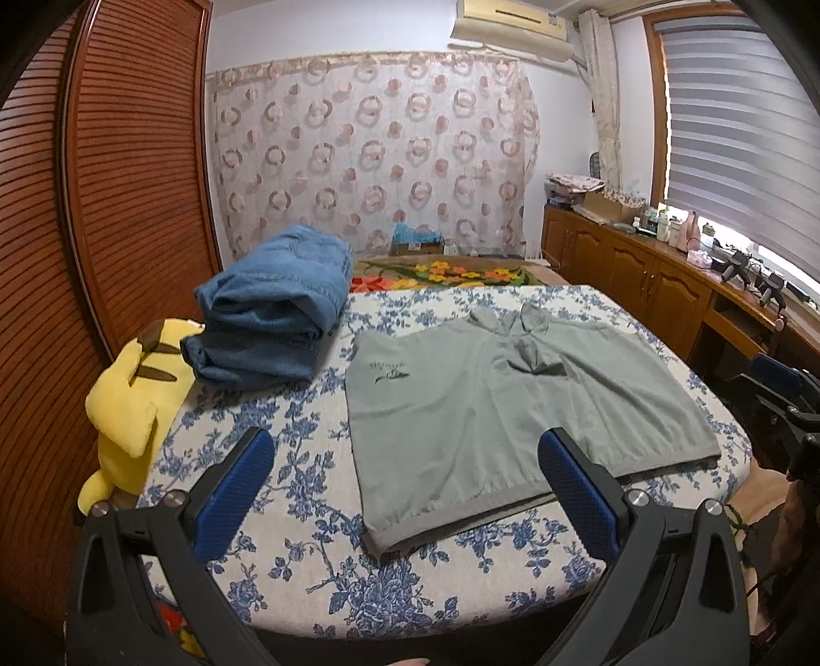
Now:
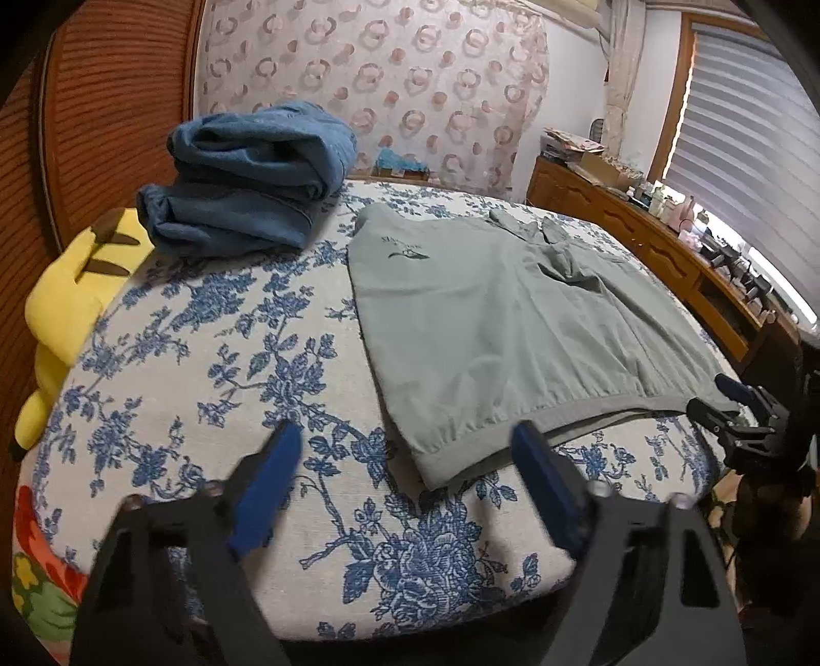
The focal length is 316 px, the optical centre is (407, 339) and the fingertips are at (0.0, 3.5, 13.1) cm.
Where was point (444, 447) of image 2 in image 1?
[389, 527]
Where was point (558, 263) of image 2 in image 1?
[526, 355]
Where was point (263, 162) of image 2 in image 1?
[268, 320]
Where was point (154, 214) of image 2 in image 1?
[196, 361]
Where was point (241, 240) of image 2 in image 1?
[264, 378]
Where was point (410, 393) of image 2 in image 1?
[376, 493]
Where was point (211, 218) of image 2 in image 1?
[239, 364]
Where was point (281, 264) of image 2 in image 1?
[296, 393]
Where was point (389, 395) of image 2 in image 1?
[363, 494]
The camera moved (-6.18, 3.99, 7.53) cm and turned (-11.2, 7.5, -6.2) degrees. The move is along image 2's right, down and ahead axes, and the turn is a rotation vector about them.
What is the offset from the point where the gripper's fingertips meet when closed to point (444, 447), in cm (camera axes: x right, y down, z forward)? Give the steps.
In image 1: (389, 527)
Lens distortion: too large to triangulate
Depth by eye ≈ 11.9 cm
Right of the camera = (x - centre x) * depth / focal length = (444 - 407) * 11.9 / 316 = 1.4 cm
Down from the camera = (y - centre y) * depth / focal length = (447 - 339) * 11.9 / 316 = 4.1 cm
Offset = (right, down, depth) - fingertips = (1.4, 4.1, 11.9) - (0.0, 3.5, 13.1) = (1.4, 0.6, -1.2) cm
Is that point where the fingertips would close? yes
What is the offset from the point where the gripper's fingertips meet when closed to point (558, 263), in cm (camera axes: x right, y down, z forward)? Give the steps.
In image 1: (526, 355)
Lens distortion: too large to triangulate
Depth by eye ≈ 29.3 cm
Right of the camera ≈ 15.6 cm
Down from the camera ≈ -7.9 cm
Offset = (right, down, depth) - fingertips = (15.6, -7.9, 29.3) - (0.0, 3.5, 13.1) = (15.6, -11.4, 16.2) cm
Is that point where the fingertips would close? no
